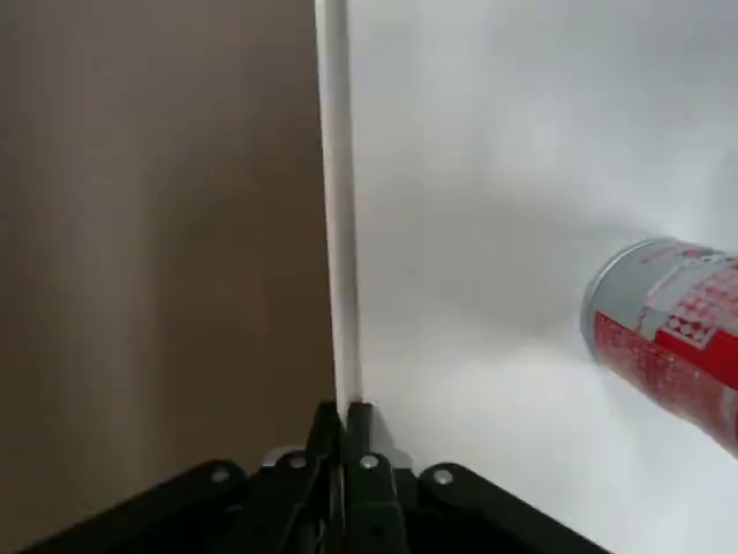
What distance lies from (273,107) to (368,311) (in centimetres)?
7.1

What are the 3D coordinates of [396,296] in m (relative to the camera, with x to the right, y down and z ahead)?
(0.008, 0.004, 0.134)

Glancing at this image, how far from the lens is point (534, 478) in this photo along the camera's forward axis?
159mm

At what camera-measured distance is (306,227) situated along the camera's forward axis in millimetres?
153

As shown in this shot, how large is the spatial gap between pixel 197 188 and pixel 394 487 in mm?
110

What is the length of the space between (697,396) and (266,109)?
14.3 cm

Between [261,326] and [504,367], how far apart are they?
85mm

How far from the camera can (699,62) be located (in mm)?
119

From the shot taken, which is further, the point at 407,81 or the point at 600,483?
the point at 600,483

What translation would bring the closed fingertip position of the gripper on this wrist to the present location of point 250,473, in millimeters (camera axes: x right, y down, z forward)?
(-41, 27, 25)

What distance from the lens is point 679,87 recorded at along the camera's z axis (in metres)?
0.120

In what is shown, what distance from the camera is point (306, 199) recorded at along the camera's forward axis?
0.494 ft

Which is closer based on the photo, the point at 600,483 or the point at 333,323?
the point at 333,323

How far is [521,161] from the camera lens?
0.121m

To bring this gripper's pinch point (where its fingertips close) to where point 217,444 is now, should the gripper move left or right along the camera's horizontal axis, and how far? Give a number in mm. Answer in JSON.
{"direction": "left", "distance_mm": 52}

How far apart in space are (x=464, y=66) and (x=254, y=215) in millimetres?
80

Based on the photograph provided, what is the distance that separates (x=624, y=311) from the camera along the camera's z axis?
12.7 centimetres

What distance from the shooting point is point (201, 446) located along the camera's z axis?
0.575 ft

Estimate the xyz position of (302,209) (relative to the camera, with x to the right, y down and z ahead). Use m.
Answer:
(-0.023, -0.025, 0.152)

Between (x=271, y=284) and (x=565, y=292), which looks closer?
(x=565, y=292)

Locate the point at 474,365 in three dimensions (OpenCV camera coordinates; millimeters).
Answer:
(33, 26, 142)

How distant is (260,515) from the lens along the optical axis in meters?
0.083

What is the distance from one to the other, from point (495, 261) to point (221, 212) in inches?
3.56

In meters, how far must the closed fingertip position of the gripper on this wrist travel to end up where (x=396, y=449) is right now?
0.019

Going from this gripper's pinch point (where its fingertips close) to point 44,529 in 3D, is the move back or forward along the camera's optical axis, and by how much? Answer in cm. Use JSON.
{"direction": "forward", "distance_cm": 2.5}
